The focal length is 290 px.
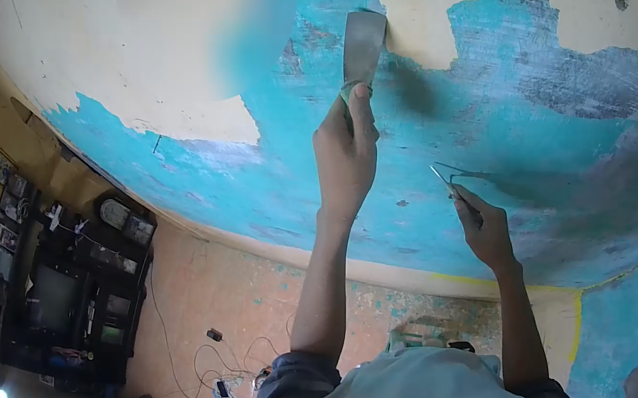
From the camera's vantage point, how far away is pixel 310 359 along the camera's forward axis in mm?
351

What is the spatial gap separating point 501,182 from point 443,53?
30.1 centimetres

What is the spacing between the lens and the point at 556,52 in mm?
196

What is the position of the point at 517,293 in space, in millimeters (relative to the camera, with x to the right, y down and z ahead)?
(313, 164, 376)

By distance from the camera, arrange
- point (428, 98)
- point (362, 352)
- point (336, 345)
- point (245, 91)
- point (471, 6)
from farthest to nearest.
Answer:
point (362, 352) → point (245, 91) → point (336, 345) → point (428, 98) → point (471, 6)

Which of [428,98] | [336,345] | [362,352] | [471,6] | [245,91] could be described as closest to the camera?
[471,6]

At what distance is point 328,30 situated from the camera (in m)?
0.29

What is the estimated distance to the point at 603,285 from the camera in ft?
2.68

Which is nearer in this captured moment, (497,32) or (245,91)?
(497,32)

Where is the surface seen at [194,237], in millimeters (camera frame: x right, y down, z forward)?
(-1197, 384, 2612)

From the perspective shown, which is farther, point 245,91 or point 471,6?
point 245,91

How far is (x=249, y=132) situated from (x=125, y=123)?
0.47m

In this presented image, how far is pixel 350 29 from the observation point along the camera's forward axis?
0.834 feet

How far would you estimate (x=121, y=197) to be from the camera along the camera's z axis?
2536 millimetres

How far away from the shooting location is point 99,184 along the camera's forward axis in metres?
2.20

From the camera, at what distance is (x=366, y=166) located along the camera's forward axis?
29.1cm

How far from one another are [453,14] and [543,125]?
0.675 feet

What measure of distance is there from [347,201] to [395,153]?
217 millimetres

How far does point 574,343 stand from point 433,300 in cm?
107.7

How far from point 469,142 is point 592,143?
0.20 metres

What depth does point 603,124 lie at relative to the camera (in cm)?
23.6

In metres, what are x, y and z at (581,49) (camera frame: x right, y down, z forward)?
(0.262, -0.150, 0.175)
